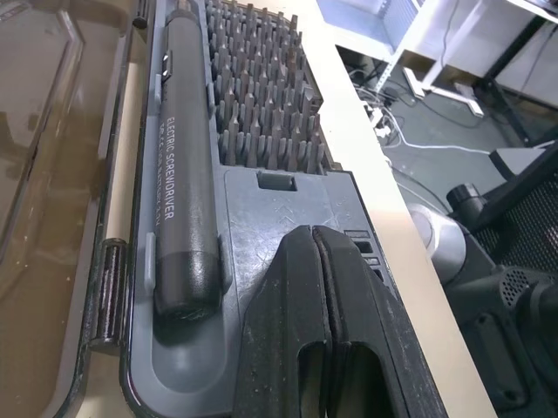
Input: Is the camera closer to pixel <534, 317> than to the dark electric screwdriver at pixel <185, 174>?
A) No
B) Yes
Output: A
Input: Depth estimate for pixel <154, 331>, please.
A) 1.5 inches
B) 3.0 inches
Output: B
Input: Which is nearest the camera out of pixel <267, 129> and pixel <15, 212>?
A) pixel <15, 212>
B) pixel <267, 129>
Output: A
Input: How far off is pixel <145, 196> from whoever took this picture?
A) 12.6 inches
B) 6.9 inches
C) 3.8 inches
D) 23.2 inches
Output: C
